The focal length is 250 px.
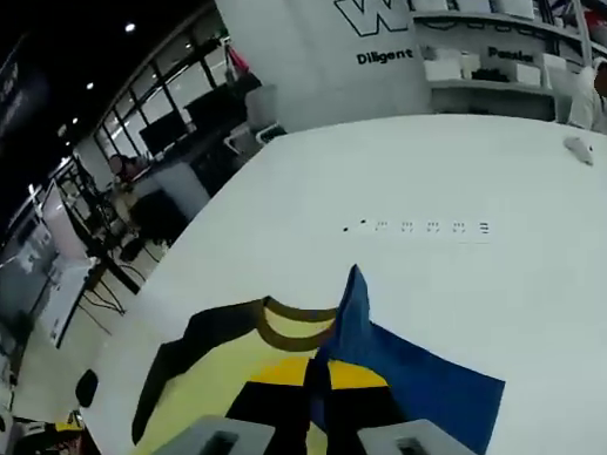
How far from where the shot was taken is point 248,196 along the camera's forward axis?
2.147ft

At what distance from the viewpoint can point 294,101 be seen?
88.73 inches

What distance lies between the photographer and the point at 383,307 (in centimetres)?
27.7

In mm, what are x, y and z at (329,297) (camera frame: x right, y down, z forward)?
(34, 92, 318)

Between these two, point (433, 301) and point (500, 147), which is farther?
point (500, 147)

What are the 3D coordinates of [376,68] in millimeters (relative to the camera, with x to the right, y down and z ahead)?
(664, -1518, 1918)

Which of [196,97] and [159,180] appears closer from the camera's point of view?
[159,180]

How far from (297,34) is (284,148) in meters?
1.806

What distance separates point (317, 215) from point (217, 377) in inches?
12.96

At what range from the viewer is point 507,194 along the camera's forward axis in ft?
1.086

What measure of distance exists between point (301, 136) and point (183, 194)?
161.7 cm

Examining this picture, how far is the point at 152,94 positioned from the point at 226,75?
2.450 metres

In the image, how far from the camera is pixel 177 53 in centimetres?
274.3

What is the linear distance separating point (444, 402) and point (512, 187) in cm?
40.4

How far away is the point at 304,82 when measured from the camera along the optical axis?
83.81 inches

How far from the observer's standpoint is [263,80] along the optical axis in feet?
7.015

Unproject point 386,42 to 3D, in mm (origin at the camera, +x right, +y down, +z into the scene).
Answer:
(734, -1719, 1712)

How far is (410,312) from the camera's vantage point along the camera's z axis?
25.8 cm

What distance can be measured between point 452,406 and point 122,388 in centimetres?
51.4

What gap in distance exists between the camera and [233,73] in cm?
201.0

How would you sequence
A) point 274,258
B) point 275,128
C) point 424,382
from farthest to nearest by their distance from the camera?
point 275,128 → point 274,258 → point 424,382

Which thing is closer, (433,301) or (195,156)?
(433,301)

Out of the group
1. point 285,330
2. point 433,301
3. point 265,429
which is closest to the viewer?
point 265,429
